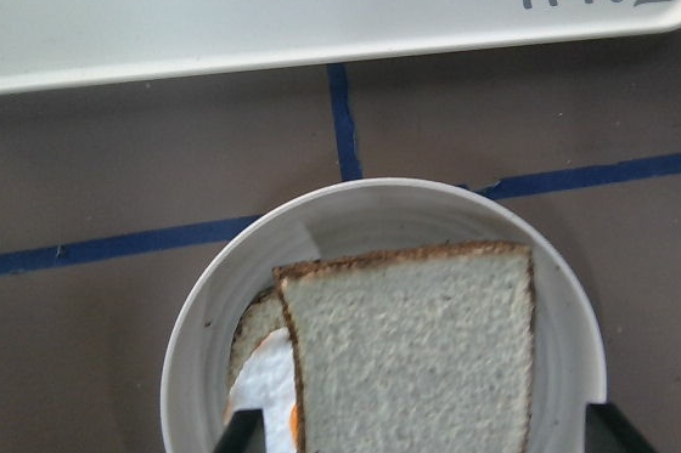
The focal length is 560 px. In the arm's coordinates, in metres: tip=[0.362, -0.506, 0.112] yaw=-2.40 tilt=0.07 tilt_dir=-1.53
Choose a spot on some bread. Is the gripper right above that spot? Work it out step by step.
Bread: at (414, 339)
Spot straight below the gripper: (401, 354)
Offset right in the image ≈ 0.005 m
Offset up in the image ≈ 0.006 m
Image right, in the arm's axes = (cos(yaw), sin(yaw)) = (cos(-2.40), sin(-2.40)) = (-0.737, -0.675)
Image up, in the arm's axes = (-sin(yaw), cos(yaw)) = (0.675, -0.737)
Move = offset right × image right + offset up × image up = 0.005 × (-0.737, -0.675) + 0.006 × (0.675, -0.737) = (0.000, -0.008) m
Goal = tip + move = (0.362, -0.506) + (0.000, -0.008) = (0.362, -0.514) m
Length of the move = √(0.000² + (-0.008)²) = 0.008 m
Lined up (within 0.02 m)? 0.008 < 0.02, so yes
